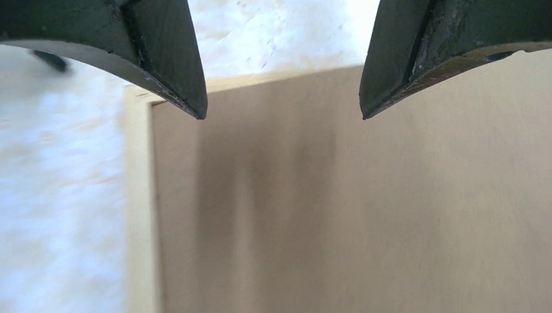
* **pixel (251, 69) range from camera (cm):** 22.8
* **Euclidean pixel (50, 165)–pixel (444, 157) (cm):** 27.6
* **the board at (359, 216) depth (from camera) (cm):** 19.9
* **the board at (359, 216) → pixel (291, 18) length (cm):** 17.4
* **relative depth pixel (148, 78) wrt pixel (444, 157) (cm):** -13.0
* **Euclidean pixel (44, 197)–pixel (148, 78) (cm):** 14.3
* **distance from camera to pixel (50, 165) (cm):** 18.5
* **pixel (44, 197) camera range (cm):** 17.8
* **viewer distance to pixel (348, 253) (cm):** 19.0
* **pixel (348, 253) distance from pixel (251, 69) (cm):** 15.1
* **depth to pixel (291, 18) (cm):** 25.1
